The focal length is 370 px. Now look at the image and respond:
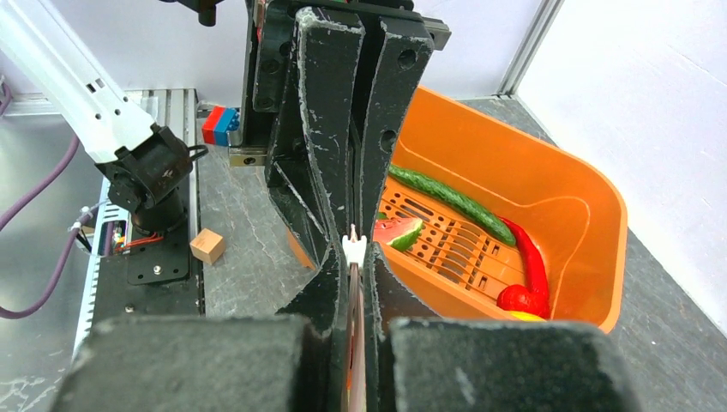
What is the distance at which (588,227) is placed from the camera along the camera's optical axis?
0.469m

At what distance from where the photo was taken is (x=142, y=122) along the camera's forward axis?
39.6 centimetres

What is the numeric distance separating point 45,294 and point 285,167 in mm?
408

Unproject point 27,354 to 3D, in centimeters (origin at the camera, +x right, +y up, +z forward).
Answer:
(-35.1, -15.5, 38.6)

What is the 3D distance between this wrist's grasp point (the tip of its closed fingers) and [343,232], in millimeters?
9

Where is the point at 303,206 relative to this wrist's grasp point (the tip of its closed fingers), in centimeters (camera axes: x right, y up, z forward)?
(-2.5, 1.7, 2.1)

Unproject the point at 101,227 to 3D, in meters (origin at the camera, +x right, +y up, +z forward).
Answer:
(-0.351, -0.027, 0.495)

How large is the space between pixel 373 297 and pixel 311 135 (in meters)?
0.072

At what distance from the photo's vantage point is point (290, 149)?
17.4cm

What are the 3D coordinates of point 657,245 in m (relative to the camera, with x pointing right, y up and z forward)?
(0.504, -0.066, 0.624)

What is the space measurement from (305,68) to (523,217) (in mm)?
507

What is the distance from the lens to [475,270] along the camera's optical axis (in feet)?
1.695

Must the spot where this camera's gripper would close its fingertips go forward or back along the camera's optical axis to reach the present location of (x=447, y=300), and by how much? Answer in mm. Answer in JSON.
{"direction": "forward", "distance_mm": 193}

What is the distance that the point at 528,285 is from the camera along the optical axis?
19.31 inches

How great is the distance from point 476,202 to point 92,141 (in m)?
0.490

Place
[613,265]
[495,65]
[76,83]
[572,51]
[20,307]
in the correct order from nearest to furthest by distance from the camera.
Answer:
1. [76,83]
2. [613,265]
3. [20,307]
4. [572,51]
5. [495,65]

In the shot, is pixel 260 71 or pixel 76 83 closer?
pixel 260 71

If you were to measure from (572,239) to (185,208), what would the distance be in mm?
535

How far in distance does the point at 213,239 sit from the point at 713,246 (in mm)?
732

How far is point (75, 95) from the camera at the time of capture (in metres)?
0.349

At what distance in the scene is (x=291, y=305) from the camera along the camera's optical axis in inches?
3.38

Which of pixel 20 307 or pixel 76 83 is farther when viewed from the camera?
pixel 20 307

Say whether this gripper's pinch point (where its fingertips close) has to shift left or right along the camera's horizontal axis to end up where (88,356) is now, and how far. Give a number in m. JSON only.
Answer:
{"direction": "left", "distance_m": 0.022}

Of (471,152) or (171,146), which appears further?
(471,152)

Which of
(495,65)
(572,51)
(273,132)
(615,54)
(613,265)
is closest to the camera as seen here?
(273,132)

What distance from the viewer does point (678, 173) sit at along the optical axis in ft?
1.948

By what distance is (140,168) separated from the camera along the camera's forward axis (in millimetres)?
392
